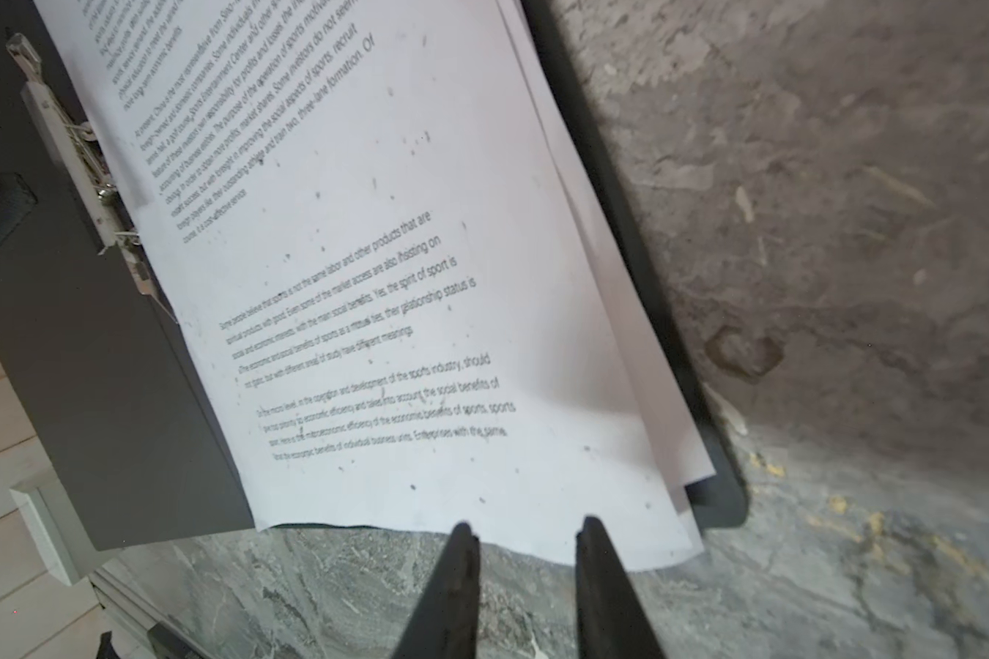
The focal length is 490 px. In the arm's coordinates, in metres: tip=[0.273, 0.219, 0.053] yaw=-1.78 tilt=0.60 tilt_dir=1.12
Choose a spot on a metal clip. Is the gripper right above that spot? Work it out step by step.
Metal clip: at (78, 143)
Spot straight below the gripper: (591, 448)
Offset right in the picture ≈ -0.256 m
Offset up in the picture ≈ 0.056 m
Picture right, in the arm's axes = (cos(yaw), sin(yaw)) = (cos(-1.78), sin(-1.78)) = (-0.208, -0.978)
Picture up, in the arm's axes = (-sin(yaw), cos(yaw)) = (0.978, -0.208)
Move = offset right · picture right + offset up · picture up = -0.256 · (-0.208, -0.978) + 0.056 · (0.978, -0.208) = (0.108, 0.239) m
Goal = tip + move = (0.273, 0.219) + (0.108, 0.239) = (0.381, 0.458) m
Distance to move = √(0.108² + 0.239²) = 0.262 m
Lined up (within 0.02 m)? 0.262 ≥ 0.02, so no
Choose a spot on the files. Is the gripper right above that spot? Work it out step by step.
Files: at (346, 180)
Spot straight below the gripper: (591, 448)
Offset right in the picture ≈ -0.080 m
Offset up in the picture ≈ 0.055 m
Picture right, in the arm's axes = (cos(yaw), sin(yaw)) = (cos(-1.78), sin(-1.78)) = (-0.208, -0.978)
Picture up, in the arm's axes = (-sin(yaw), cos(yaw)) = (0.978, -0.208)
Move = offset right · picture right + offset up · picture up = -0.080 · (-0.208, -0.978) + 0.055 · (0.978, -0.208) = (0.070, 0.067) m
Goal = tip + move = (0.273, 0.219) + (0.070, 0.067) = (0.343, 0.286) m
Distance to move = √(0.070² + 0.067²) = 0.097 m
Lined up (within 0.02 m)? 0.097 ≥ 0.02, so no
